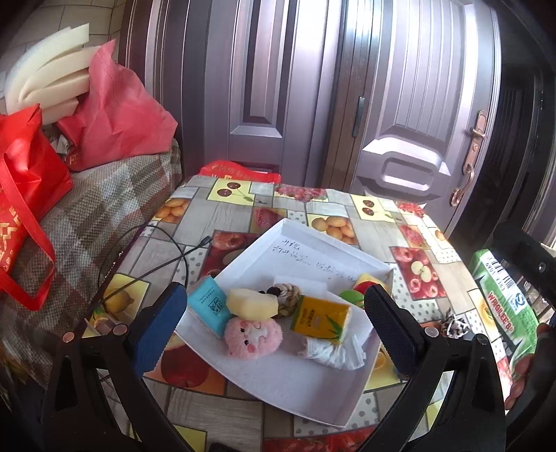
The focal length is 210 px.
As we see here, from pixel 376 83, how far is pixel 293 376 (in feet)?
2.975

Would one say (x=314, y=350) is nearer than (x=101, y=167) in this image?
Yes

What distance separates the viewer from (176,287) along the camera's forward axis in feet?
0.310

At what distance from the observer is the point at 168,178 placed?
0.556m

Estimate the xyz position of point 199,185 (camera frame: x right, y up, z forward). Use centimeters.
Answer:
(-21.2, 11.9, 56.8)

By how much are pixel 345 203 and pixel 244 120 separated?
0.499m

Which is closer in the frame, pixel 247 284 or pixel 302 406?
pixel 302 406

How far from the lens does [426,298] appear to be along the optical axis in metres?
0.348

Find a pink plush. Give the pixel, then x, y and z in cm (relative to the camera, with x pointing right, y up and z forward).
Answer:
(252, 335), at (-2.8, -13.0, 23.5)

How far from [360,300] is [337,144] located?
543 millimetres

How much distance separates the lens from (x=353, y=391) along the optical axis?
0.200 metres

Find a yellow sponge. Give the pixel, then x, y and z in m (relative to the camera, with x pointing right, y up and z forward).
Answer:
(252, 303), at (-0.027, -0.090, 0.242)

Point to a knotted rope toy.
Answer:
(287, 297)

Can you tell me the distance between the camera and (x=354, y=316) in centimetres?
26.1

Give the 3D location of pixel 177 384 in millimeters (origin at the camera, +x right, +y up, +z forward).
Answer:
(-125, -200, 197)

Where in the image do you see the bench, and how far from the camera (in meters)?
[383, 222], 0.547 meters

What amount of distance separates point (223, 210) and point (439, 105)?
3.128ft

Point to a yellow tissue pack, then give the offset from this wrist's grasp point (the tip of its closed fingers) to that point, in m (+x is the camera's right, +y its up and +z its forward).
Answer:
(321,318), offset (0.059, -0.080, 0.119)

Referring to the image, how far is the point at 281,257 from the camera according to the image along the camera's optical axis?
40.2 cm

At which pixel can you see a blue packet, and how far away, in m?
(209, 305), 0.250 m

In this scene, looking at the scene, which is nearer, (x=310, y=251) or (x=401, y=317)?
(x=401, y=317)

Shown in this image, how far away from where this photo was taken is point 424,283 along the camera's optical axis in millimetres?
379

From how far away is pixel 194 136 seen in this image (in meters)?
0.724
